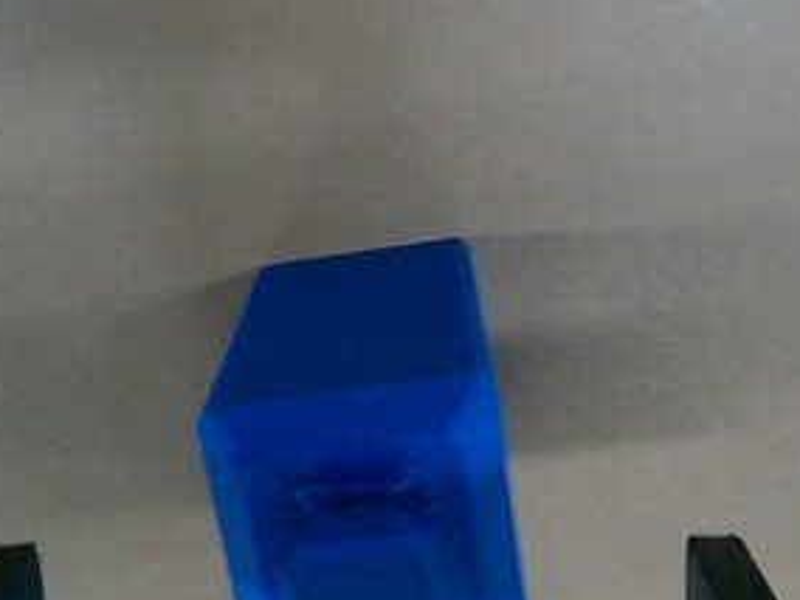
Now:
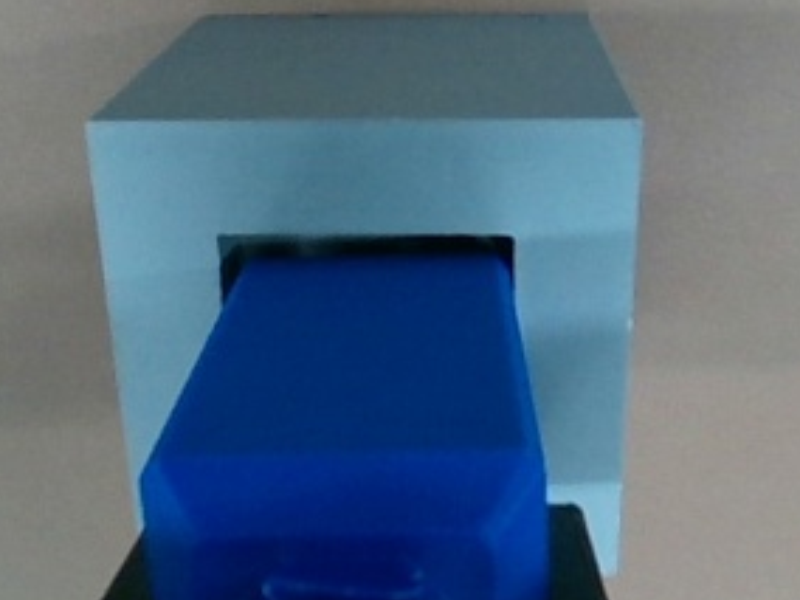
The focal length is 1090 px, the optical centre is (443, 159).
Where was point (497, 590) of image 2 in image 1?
moved
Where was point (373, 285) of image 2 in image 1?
moved
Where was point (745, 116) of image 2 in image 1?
out of view
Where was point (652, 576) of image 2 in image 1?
out of view
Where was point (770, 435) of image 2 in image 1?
out of view
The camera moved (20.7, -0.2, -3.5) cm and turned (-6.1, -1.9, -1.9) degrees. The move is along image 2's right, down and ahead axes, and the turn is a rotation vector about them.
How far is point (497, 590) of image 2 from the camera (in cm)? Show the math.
Match in image 1: it moved, so can't triangulate
Depth by eye: about 11.8 cm
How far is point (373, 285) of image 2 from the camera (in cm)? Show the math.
Match in image 1: it moved, so can't triangulate
Depth by eye: about 17.0 cm
